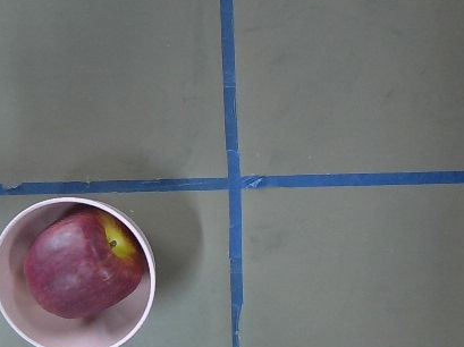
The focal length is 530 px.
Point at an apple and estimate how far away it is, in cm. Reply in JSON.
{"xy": [85, 262], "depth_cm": 37.1}
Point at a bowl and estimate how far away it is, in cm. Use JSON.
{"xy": [75, 338], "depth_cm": 39.9}
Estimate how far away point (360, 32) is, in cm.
40.2
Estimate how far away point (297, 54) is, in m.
0.406
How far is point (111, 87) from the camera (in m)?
0.413
